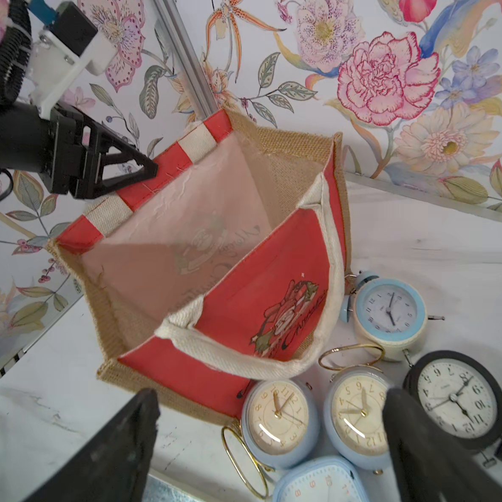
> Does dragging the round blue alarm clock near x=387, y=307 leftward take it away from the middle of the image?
no
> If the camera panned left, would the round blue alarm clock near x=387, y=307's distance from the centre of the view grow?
yes
